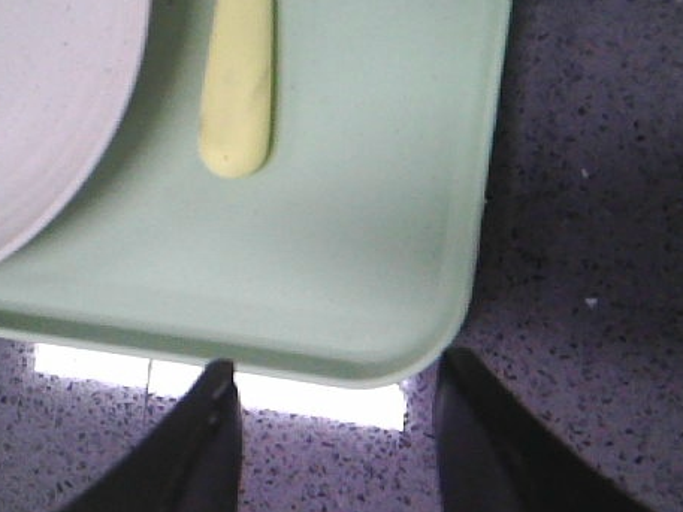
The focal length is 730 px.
What depth would a depth sensor at the camera report for the point at 655,11?

Around 21.4 cm.

What depth would a depth sensor at the camera report for the point at 144,206?

Around 23.5 cm.

What depth would a depth sensor at the camera report for the point at 239,52?

Around 22.2 cm.

What depth would a depth sensor at the camera report for the point at 236,153?

Around 22.6 cm.

What depth would a depth sensor at the camera report for the point at 230,208?

Around 23.2 cm.

What depth would a depth sensor at the camera report for the point at 360,336?

Around 22.7 cm.

What's the range from the camera to the point at 604,472?

Around 22.7 cm.

